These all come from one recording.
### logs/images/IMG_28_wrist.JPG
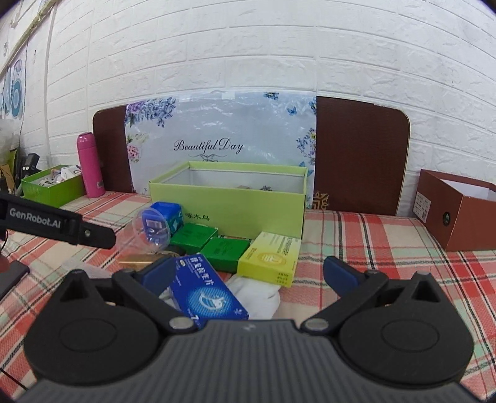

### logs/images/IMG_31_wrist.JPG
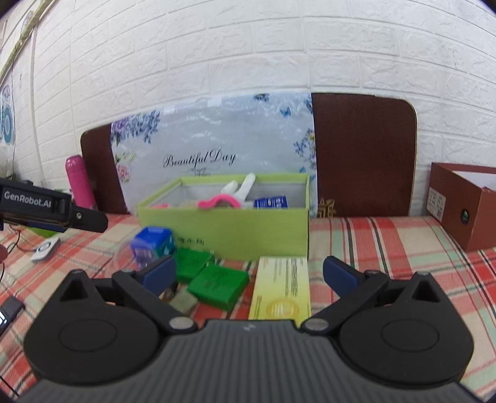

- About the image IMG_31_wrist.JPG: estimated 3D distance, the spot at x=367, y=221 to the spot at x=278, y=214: 220 millimetres
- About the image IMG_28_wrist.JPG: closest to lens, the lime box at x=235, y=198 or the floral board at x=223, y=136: the lime box
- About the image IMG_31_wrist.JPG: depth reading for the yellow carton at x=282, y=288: 258 millimetres
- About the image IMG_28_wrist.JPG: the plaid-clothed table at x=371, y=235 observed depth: 378 millimetres
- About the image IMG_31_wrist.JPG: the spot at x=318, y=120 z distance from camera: 395 millimetres
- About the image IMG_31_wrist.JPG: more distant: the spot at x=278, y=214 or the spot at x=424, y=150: the spot at x=424, y=150
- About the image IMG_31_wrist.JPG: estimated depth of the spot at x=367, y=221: 403 millimetres
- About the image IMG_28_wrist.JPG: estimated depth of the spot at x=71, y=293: 64 millimetres
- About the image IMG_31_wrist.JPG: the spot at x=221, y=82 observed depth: 430 millimetres
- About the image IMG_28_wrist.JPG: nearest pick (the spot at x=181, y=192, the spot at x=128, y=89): the spot at x=181, y=192
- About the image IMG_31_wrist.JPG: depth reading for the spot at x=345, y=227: 395 millimetres
